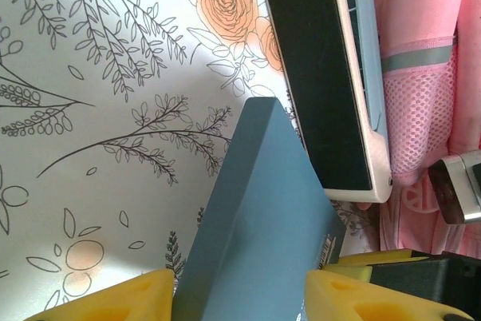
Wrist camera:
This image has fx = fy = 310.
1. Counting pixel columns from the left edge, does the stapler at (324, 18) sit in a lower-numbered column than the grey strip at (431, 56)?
yes
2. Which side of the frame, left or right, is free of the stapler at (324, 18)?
left
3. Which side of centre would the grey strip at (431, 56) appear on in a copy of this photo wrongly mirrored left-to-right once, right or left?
left
